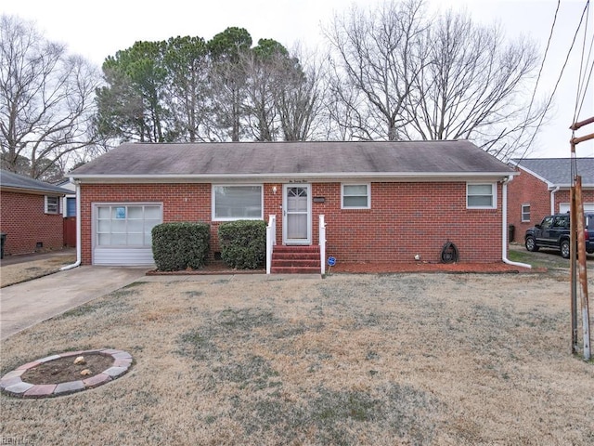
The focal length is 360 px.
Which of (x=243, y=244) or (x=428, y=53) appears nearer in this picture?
(x=243, y=244)

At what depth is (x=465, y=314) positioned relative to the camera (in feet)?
17.7

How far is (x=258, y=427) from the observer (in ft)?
8.43

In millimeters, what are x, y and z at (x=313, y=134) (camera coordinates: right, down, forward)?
(1073, -5853, 24016)

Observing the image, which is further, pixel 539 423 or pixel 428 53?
pixel 428 53

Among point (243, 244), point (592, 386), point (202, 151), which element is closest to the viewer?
point (592, 386)

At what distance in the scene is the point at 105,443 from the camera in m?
2.41

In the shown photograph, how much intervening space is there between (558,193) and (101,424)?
2002cm

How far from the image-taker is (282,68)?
22578mm

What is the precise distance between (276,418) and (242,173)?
848 centimetres

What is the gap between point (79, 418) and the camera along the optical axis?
269cm

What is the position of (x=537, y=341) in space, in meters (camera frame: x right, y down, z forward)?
(2.81, 1.38, 4.25)

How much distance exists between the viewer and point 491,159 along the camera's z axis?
1134 cm

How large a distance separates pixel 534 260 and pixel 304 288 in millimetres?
8804

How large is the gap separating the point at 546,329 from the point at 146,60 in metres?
26.3

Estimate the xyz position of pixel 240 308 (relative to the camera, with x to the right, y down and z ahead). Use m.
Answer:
(-0.91, 1.39, 5.87)

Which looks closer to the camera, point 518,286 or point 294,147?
point 518,286

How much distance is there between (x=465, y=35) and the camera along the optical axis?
69.9 feet

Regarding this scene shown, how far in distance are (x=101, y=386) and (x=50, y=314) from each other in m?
3.36

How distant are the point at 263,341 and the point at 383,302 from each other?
105 inches

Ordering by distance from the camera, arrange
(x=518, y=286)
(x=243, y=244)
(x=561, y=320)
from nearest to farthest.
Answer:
(x=561, y=320)
(x=518, y=286)
(x=243, y=244)

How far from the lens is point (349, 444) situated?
2377mm

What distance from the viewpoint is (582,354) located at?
380cm
